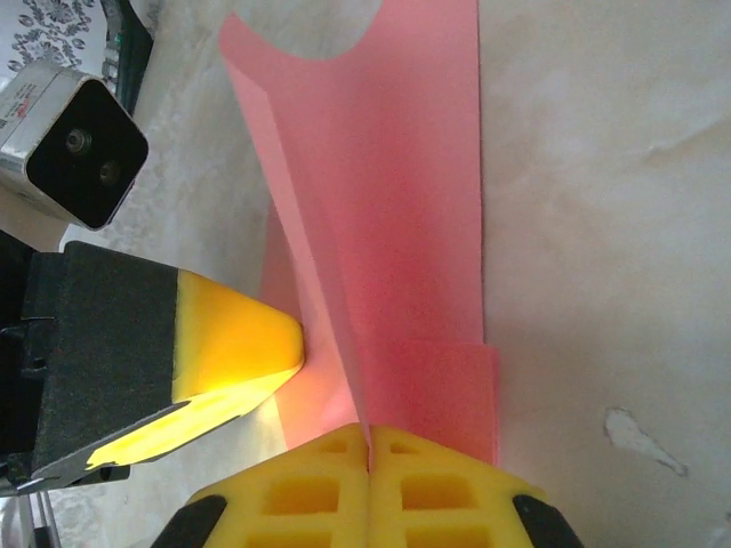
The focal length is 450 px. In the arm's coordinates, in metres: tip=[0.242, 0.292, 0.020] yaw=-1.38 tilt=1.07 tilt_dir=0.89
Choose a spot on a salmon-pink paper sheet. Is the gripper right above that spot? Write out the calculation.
Salmon-pink paper sheet: pixel (367, 134)
Spot straight below the gripper: (409, 445)
Error right in the picture ≈ -0.008 m
Error up in the picture ≈ 0.084 m
Picture right, in the arm's axes = (cos(yaw), sin(yaw)) = (cos(-1.38), sin(-1.38)) = (0.190, -0.982)
Picture up, in the arm's axes = (-sin(yaw), cos(yaw)) = (0.982, 0.190)
Move = error right · picture right + error up · picture up = -0.008 · (0.190, -0.982) + 0.084 · (0.982, 0.190) = (0.081, 0.024) m
Goal = tip + move = (0.242, 0.292) + (0.081, 0.024) = (0.323, 0.316) m
Length of the move = √(0.081² + 0.024²) = 0.084 m
Lined up (within 0.02 m)? 0.084 ≥ 0.02, so no
